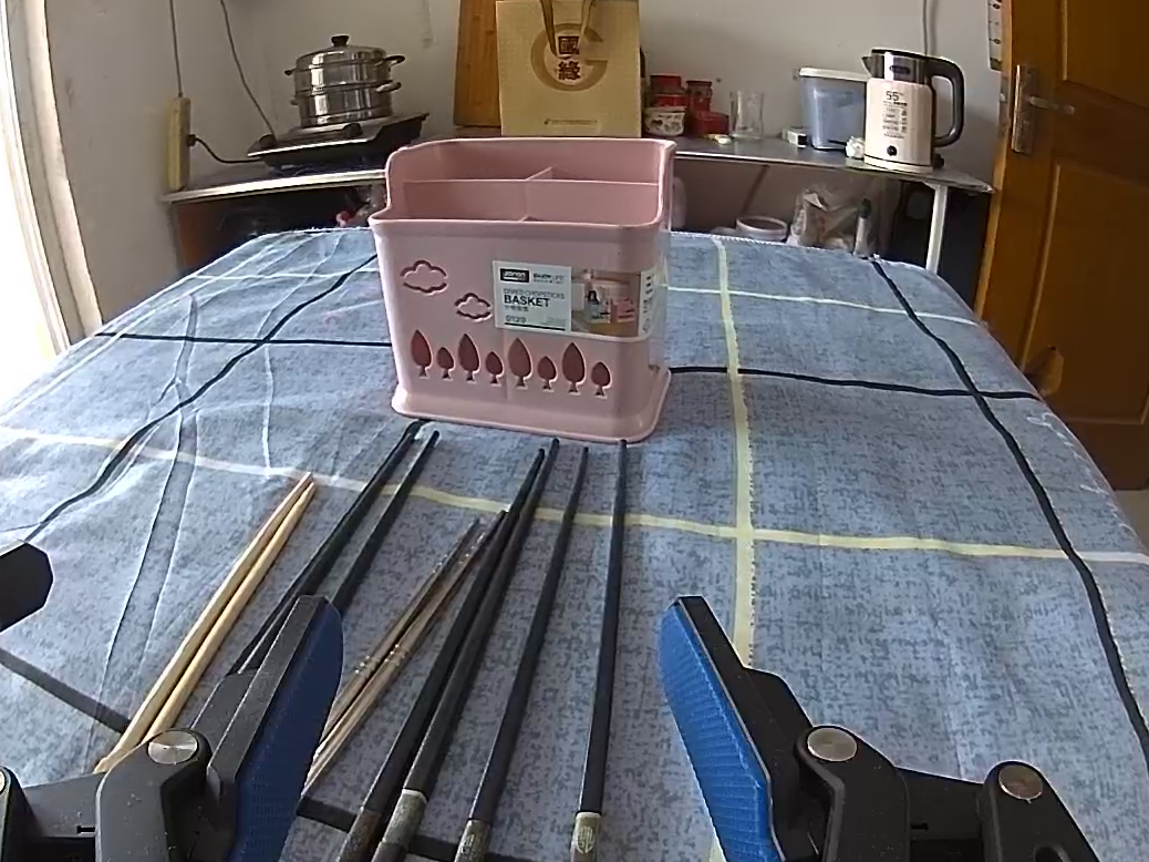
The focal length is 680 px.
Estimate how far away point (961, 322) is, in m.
0.460
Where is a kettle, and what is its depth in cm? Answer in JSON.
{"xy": [902, 140], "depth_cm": 101.6}
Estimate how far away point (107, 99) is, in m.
1.216
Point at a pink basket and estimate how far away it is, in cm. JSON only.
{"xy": [521, 255], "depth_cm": 30.8}
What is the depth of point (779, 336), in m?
0.432
